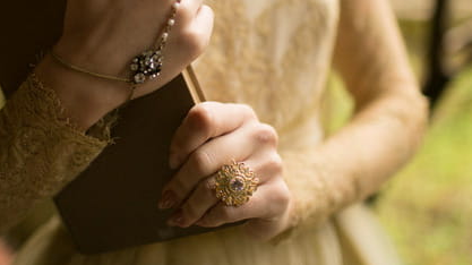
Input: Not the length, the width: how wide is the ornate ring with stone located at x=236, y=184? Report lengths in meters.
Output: approx. 0.027 meters
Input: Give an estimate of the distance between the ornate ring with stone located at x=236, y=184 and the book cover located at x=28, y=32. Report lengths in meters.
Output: approx. 0.161 meters
